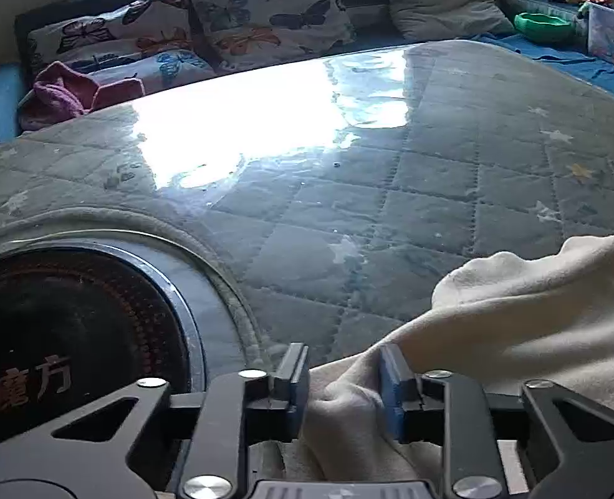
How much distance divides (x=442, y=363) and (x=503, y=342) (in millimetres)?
27

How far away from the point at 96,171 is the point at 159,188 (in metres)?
0.072

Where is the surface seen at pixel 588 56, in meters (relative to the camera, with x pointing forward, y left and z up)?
(1.590, -1.188, 0.828)

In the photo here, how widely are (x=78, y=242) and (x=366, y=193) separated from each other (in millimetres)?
186

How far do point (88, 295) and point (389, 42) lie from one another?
181.3cm

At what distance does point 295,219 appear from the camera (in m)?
0.270

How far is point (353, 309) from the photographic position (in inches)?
8.32

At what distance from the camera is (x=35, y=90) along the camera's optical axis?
117.0cm

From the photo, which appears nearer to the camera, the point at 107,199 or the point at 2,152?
the point at 107,199

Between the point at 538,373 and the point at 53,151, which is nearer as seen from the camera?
the point at 538,373

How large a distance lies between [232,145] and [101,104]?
1.033 metres

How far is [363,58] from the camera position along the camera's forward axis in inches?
20.08

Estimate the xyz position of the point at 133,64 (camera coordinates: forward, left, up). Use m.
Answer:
(1.383, 0.585, 0.608)

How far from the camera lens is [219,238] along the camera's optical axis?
26.0cm

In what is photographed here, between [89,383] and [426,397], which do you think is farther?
[89,383]

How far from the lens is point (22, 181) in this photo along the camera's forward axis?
1.101ft

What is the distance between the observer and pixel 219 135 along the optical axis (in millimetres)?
367

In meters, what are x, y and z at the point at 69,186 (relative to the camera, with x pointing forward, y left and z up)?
(0.322, 0.184, 0.048)

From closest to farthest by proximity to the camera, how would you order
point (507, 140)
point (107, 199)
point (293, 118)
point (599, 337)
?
1. point (599, 337)
2. point (107, 199)
3. point (507, 140)
4. point (293, 118)

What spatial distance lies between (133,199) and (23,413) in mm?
166

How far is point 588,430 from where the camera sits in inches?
2.92

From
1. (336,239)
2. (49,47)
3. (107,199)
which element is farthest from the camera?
(49,47)

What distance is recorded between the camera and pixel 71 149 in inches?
14.65
